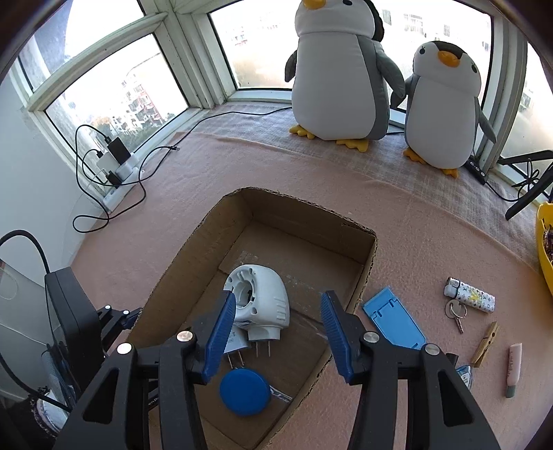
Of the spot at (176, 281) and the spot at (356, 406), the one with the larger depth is the spot at (176, 281).
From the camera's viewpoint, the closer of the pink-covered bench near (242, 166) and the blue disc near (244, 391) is the blue disc.
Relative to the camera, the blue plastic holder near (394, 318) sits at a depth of 181 millimeters.
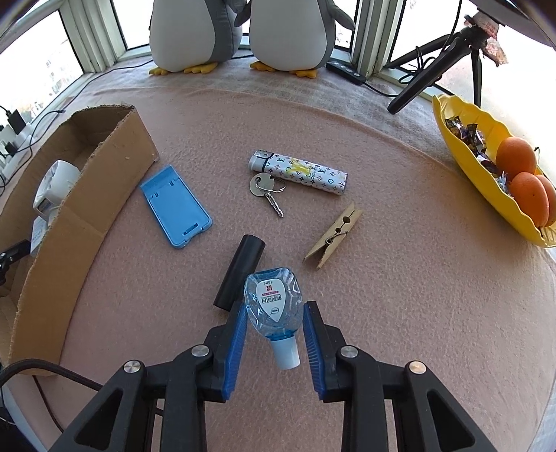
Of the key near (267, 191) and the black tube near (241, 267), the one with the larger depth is the key.
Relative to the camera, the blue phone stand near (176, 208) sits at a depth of 173 millimeters.
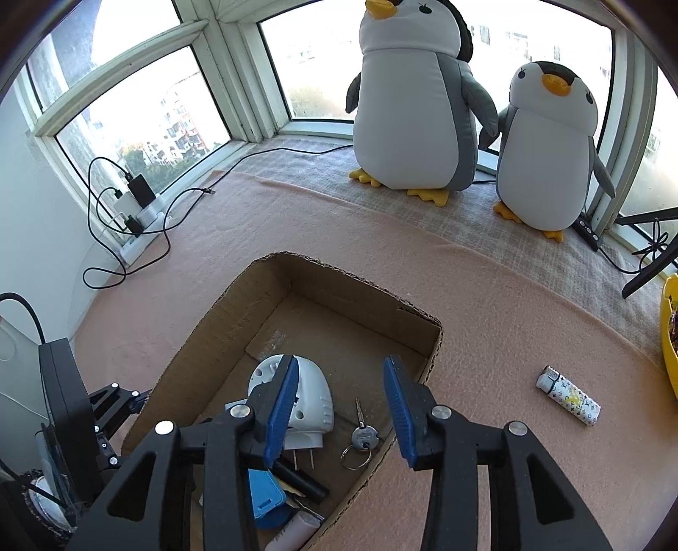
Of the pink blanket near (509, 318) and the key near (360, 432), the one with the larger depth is the pink blanket.
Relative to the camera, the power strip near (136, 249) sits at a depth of 389 millimeters.
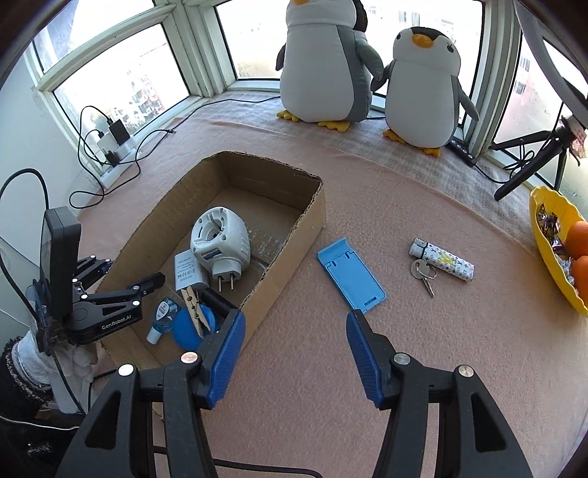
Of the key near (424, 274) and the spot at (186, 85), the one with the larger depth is the spot at (186, 85).
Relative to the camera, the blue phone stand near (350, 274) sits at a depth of 220 millimeters.
